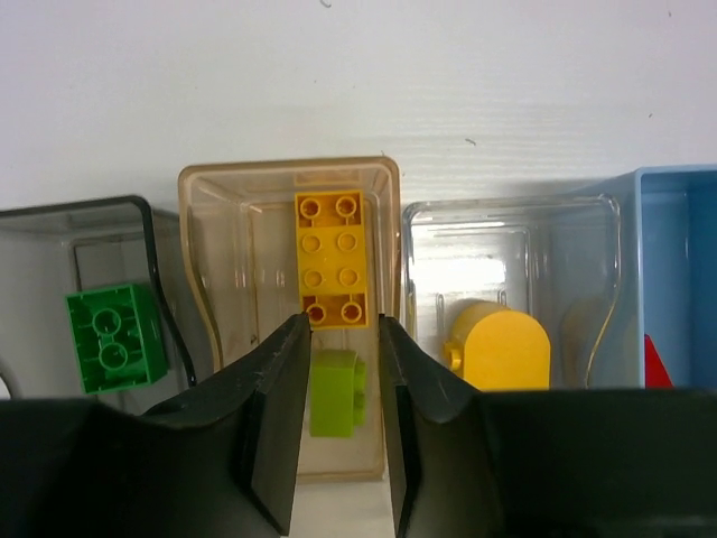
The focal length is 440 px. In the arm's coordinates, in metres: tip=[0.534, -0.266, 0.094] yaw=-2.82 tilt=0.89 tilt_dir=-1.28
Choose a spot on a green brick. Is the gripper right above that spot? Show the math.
Green brick: pixel (113, 319)
Spot straight below the gripper: (343, 312)
Error right in the picture ≈ -0.108 m
Error up in the picture ≈ -0.003 m
Picture right, in the arm's axes = (cos(yaw), sin(yaw)) = (cos(-2.82), sin(-2.82)) = (-0.949, -0.316)
Picture up, in the arm's axes = (-sin(yaw), cos(yaw)) = (0.316, -0.949)
Move = error right · picture right + error up · picture up = -0.108 · (-0.949, -0.316) + (-0.003) · (0.316, -0.949) = (0.102, 0.037) m
Target = tip + move = (0.534, -0.266) + (0.102, 0.037) = (0.636, -0.229) m
Distance to move = √(0.102² + 0.037²) = 0.109 m
Lined up (within 0.02 m)? 0.109 ≥ 0.02, so no
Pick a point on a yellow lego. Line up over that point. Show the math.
Yellow lego: pixel (329, 218)
Spot straight below the gripper: (343, 312)
Error right in the picture ≈ -0.006 m
Error up in the picture ≈ 0.043 m
Picture right, in the arm's axes = (cos(yaw), sin(yaw)) = (cos(-2.82), sin(-2.82)) = (-0.949, -0.316)
Picture up, in the arm's axes = (-sin(yaw), cos(yaw)) = (0.316, -0.949)
Move = error right · picture right + error up · picture up = -0.006 · (-0.949, -0.316) + 0.043 · (0.316, -0.949) = (0.019, -0.039) m
Target = tip + move = (0.534, -0.266) + (0.019, -0.039) = (0.553, -0.305) m
Distance to move = √(0.019² + (-0.039)²) = 0.043 m
Lined up before moving (within 0.02 m)? 0.043 ≥ 0.02, so no
